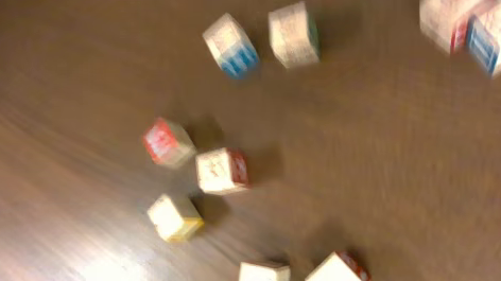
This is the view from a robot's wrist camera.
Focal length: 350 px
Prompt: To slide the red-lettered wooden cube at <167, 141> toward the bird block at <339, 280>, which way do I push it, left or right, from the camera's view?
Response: Right.

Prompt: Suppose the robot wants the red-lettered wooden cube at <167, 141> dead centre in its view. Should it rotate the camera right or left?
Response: Left.

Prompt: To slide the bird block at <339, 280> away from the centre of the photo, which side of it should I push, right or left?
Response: Left.

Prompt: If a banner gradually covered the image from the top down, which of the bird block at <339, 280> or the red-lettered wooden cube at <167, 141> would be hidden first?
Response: The red-lettered wooden cube.

